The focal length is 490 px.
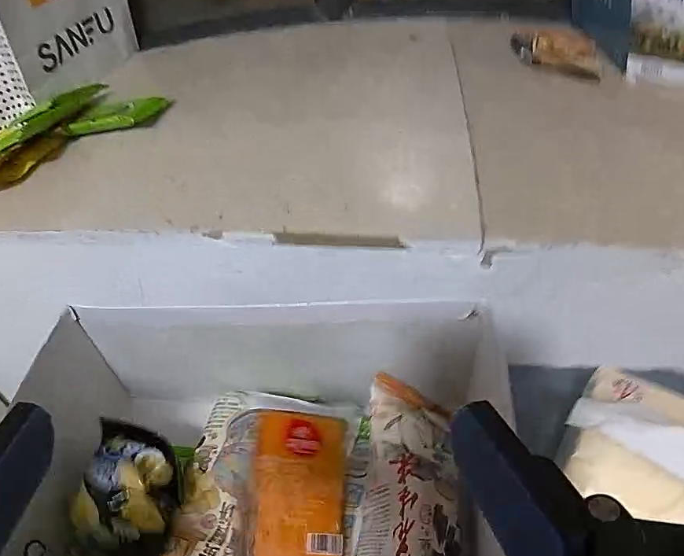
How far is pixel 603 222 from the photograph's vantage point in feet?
0.985

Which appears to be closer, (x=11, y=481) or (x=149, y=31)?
(x=11, y=481)

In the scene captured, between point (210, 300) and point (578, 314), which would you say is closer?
point (578, 314)

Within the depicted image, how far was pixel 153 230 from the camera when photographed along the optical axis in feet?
1.132

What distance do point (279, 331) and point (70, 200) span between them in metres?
0.256

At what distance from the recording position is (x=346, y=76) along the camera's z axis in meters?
0.519

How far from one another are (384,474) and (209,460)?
0.376 ft

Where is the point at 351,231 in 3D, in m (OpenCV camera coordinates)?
(0.007, -0.030, 0.320)

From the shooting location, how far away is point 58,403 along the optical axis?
0.930 ft

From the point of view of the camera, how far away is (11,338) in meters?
0.519

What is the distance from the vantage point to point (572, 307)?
320 mm

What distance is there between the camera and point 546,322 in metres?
0.336

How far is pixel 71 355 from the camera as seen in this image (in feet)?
0.994

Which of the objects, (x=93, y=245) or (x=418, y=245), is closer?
(x=418, y=245)

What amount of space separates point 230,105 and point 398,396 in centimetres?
36.2

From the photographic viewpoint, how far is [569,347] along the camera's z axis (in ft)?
1.144

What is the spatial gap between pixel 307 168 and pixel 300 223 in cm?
7.0

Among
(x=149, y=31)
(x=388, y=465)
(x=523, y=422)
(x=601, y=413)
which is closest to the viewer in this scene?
(x=601, y=413)

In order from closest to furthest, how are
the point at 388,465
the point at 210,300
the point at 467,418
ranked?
1. the point at 467,418
2. the point at 388,465
3. the point at 210,300

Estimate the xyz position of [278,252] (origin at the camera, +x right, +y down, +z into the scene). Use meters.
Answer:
(-0.043, -0.018, 0.330)

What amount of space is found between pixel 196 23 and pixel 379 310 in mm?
720

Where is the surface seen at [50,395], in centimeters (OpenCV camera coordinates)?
(-19.3, 8.2, 27.7)

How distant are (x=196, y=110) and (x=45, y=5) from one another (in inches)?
13.39
